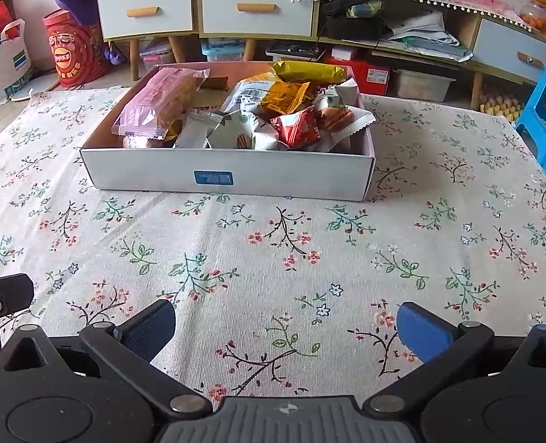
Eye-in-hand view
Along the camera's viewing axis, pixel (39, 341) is 7.0 centimetres out.
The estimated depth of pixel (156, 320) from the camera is 11.2 centimetres.
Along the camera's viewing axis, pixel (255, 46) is 105.7 centimetres out.
